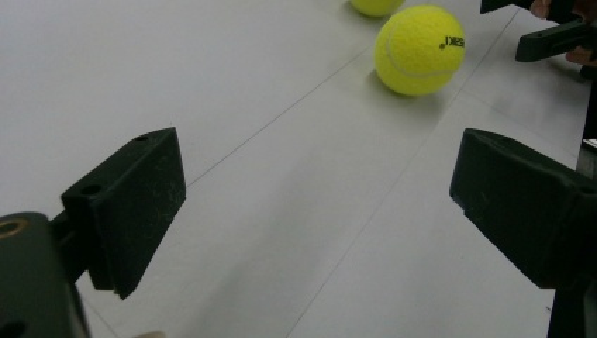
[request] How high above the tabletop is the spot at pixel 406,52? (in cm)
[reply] 4.4 cm
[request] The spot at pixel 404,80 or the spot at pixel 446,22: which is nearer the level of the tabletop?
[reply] the spot at pixel 404,80
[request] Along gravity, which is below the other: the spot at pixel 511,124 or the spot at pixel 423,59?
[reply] the spot at pixel 511,124
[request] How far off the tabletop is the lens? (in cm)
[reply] 15.2 cm
